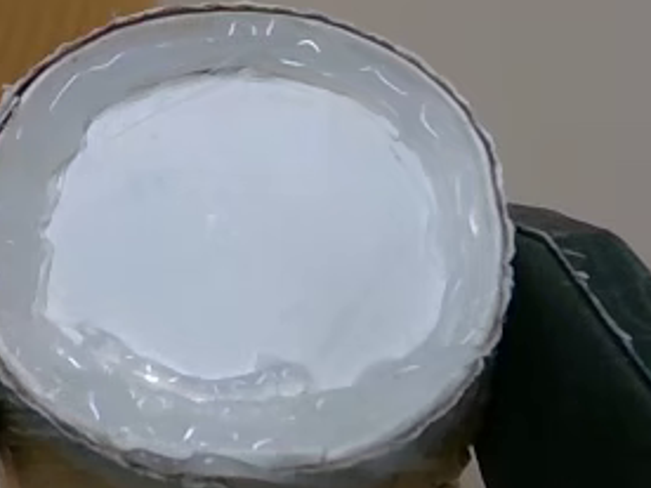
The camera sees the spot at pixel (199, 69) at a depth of 9.5 centimetres.
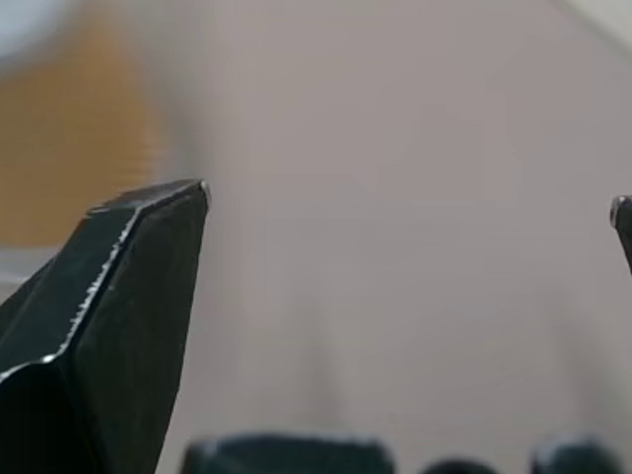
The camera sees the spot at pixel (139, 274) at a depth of 7.4 centimetres.
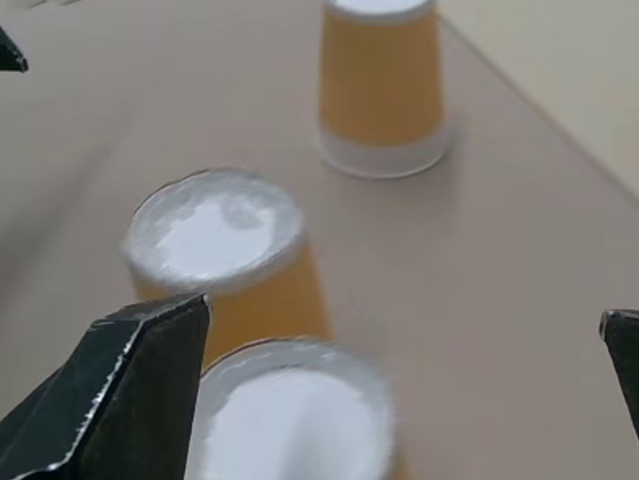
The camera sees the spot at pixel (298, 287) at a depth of 20.4 centimetres.
